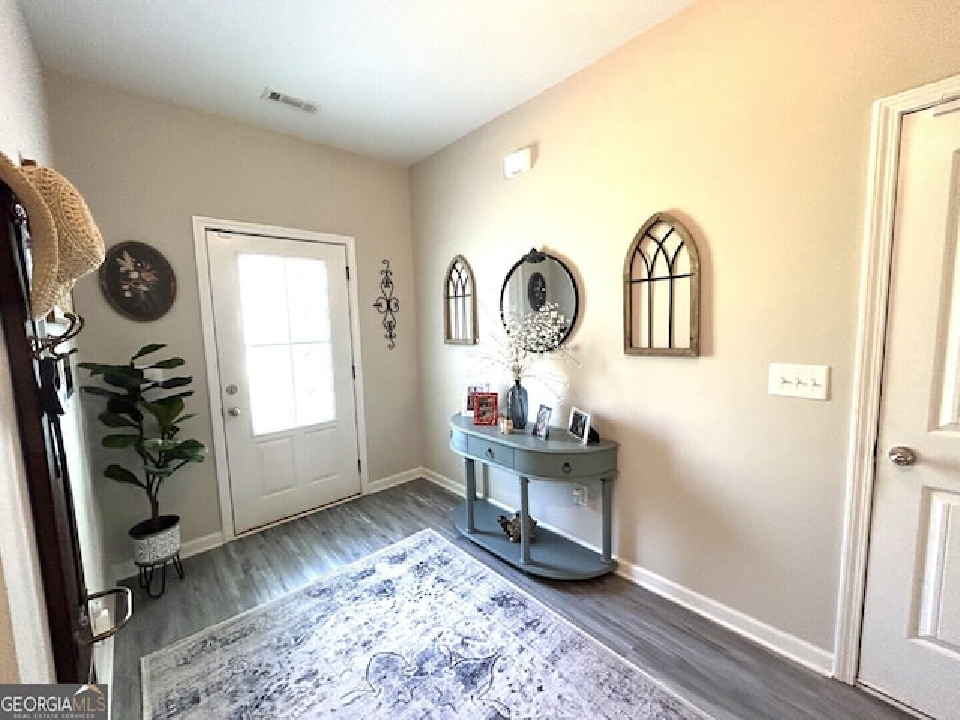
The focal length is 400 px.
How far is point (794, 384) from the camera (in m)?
1.557
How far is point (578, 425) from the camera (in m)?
2.229
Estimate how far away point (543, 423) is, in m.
2.333
